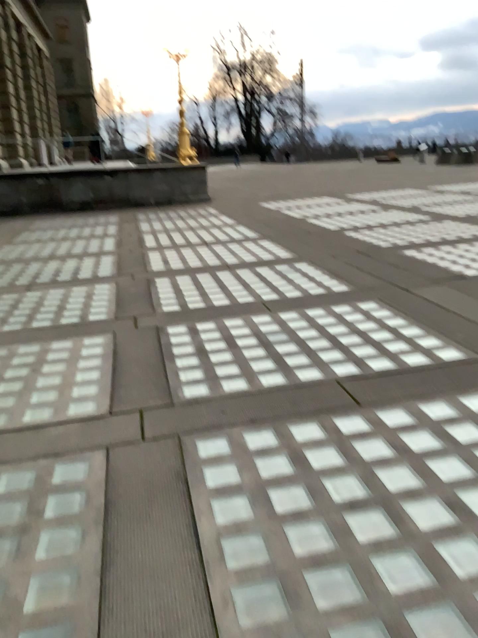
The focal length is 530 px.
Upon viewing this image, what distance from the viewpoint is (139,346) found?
433 centimetres

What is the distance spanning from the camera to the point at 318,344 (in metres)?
4.21

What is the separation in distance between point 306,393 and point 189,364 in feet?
3.65

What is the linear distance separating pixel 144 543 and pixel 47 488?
0.71m

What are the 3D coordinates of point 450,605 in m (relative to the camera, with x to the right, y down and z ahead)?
(0.73, 1.01, 1.84)

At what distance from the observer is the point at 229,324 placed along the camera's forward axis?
4.59 metres

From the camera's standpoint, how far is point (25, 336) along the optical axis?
4625 millimetres

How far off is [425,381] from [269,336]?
1282 mm

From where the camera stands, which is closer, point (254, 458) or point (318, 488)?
point (318, 488)

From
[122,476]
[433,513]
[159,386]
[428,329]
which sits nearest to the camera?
[433,513]

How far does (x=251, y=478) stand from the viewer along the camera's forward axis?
253 centimetres

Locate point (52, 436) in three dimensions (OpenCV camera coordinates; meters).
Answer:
(-1.05, 0.70, 3.01)

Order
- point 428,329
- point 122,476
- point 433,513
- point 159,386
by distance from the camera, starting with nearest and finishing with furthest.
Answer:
point 433,513, point 122,476, point 159,386, point 428,329

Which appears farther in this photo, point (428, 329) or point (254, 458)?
point (428, 329)

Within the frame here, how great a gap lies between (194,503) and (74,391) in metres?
1.75

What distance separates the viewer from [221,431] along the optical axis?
3.05 meters

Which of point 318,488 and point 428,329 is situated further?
point 428,329

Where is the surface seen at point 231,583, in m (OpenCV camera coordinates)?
(-0.02, 1.00, 1.97)

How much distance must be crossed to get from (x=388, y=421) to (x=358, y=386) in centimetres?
45

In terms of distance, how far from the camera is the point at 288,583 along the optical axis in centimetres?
192

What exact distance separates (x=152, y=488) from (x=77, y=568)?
1.83 ft

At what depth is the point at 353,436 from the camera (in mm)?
2908

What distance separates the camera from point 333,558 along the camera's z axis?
78.9 inches
